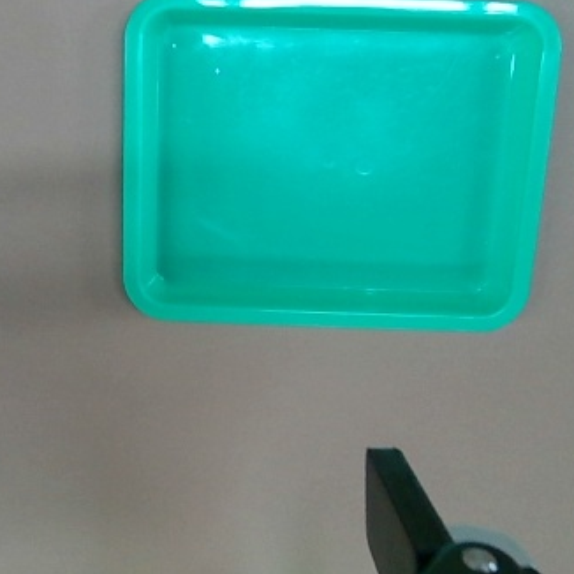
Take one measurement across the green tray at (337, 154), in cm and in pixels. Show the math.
True size: about 33.0 cm
Edge pixels: (123, 154), (544, 167)
Size in the image = sqrt((544 - 123)^2 + (167 - 154)^2) = 421 px
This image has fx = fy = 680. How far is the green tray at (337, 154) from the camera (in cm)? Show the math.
Depth = focal length * true size / size in the image = 680 * 33.0 / 421 = 53.3 cm
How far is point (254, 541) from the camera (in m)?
0.637
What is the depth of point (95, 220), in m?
0.578
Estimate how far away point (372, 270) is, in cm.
58.0
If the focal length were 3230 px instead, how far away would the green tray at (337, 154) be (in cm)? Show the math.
Depth = focal length * true size / size in the image = 3230 * 33.0 / 421 = 253.2 cm
